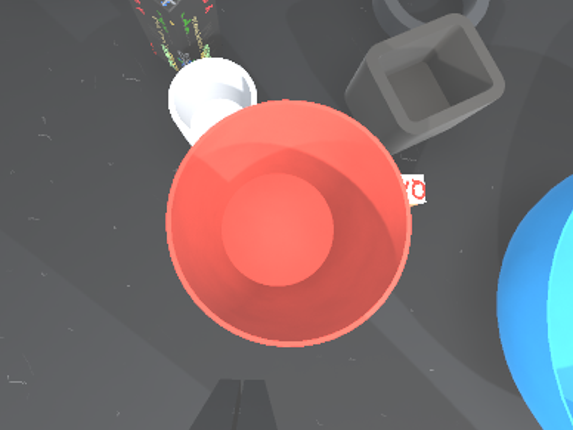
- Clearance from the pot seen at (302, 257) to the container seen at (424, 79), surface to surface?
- 41mm
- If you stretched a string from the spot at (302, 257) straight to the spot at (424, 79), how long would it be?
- 186mm
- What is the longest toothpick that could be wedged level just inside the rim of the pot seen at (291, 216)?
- 124mm
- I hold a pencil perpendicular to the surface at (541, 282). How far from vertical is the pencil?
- 90°
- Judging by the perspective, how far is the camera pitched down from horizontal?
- 83°
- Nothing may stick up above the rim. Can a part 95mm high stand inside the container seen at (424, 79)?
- no
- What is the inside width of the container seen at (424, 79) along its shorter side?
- 54mm
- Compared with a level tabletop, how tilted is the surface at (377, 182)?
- 86°
